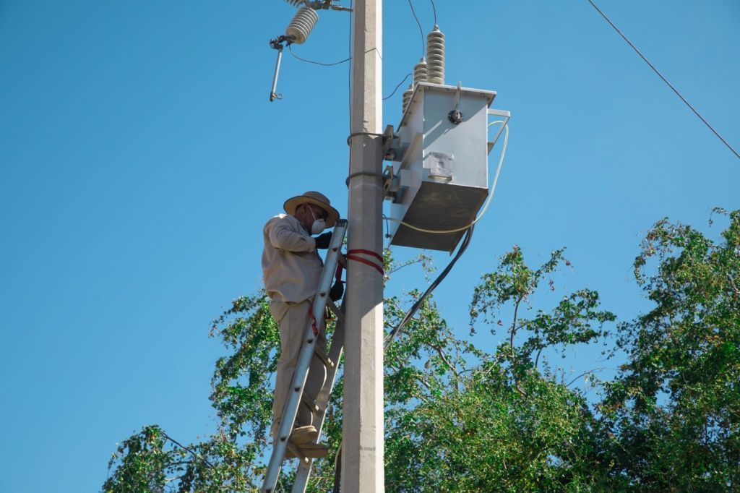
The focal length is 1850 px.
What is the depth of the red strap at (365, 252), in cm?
918.7
